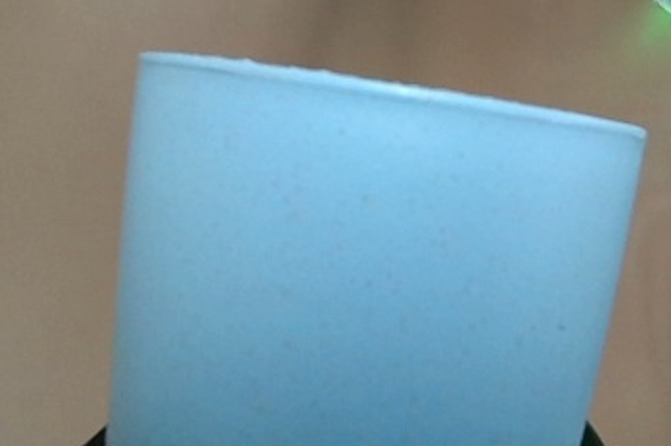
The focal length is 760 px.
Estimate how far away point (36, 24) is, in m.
0.608
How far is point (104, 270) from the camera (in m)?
0.536
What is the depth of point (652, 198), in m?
0.818
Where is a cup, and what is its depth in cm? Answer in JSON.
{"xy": [370, 268], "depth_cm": 8.6}
